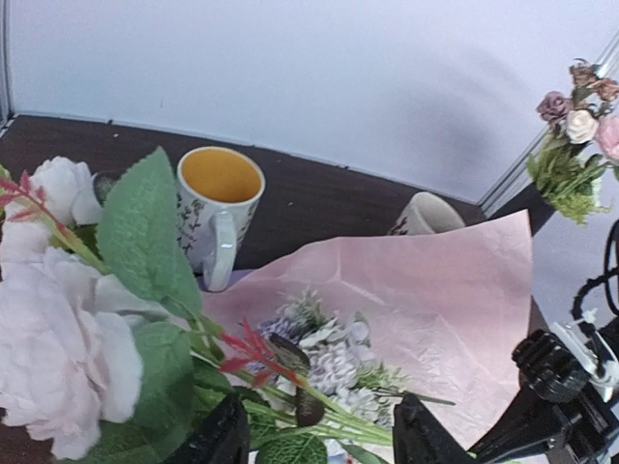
Reading the camera's view from left to right, is the gripper reached before the cream mug @ (220, 181)?
Answer:
no
To grab the paper @ (443, 299), should the gripper move toward the right or left side of the image?
Answer:
right
Which side of centre, right or left, is the only one the part of the paper @ (443, 299) is present in?
Answer:
right
